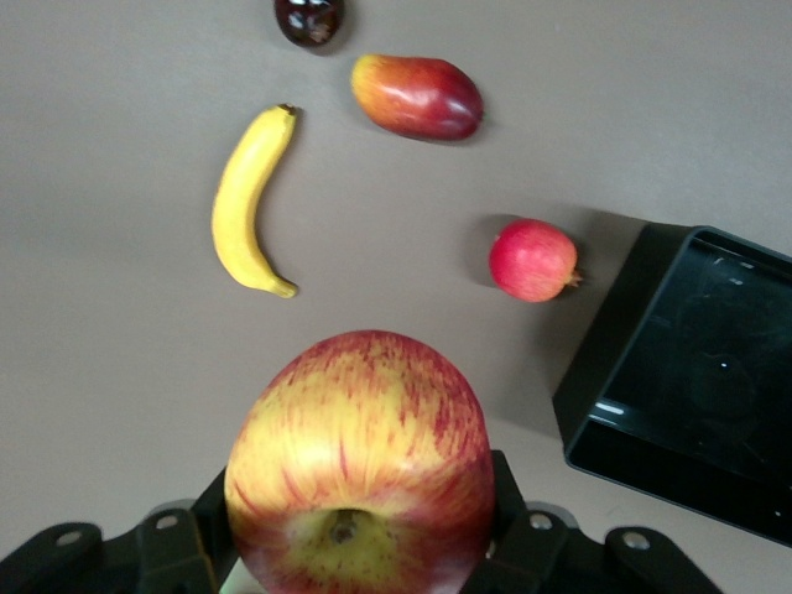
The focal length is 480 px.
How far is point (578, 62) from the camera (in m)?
0.436
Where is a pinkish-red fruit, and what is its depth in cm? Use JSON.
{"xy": [532, 254], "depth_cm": 42.2}
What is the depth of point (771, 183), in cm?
45.4
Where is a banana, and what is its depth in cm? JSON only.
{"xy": [260, 149], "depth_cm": 45.0}
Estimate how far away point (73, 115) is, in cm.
48.7
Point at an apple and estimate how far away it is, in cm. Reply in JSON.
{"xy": [361, 482], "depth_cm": 10.5}
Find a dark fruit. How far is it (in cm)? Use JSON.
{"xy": [309, 24], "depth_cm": 40.5}
